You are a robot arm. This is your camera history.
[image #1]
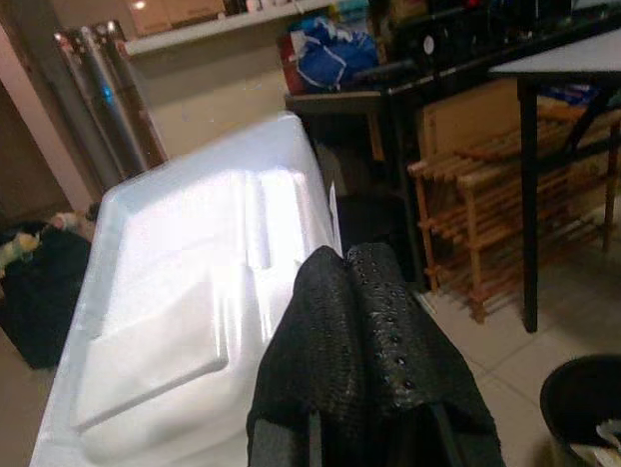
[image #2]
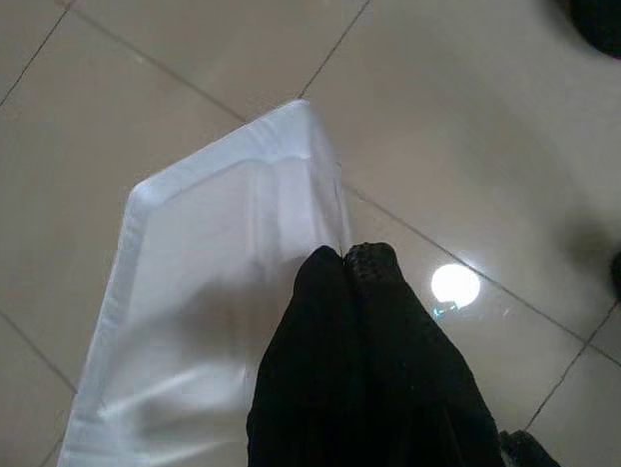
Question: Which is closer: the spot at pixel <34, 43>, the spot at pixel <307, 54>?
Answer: spot at pixel <307, 54>

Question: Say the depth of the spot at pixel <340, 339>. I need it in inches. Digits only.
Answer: 2.5

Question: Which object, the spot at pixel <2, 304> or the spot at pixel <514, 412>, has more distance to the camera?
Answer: spot at pixel <2, 304>

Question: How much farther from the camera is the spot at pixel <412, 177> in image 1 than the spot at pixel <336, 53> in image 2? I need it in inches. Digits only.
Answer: 18.9

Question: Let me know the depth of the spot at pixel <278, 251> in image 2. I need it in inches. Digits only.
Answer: 4.8

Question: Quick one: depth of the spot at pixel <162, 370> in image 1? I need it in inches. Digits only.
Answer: 4.4

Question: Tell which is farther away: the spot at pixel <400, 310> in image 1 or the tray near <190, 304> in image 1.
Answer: tray near <190, 304> in image 1

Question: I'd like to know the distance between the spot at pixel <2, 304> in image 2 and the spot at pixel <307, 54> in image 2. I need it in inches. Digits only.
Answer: 30.2

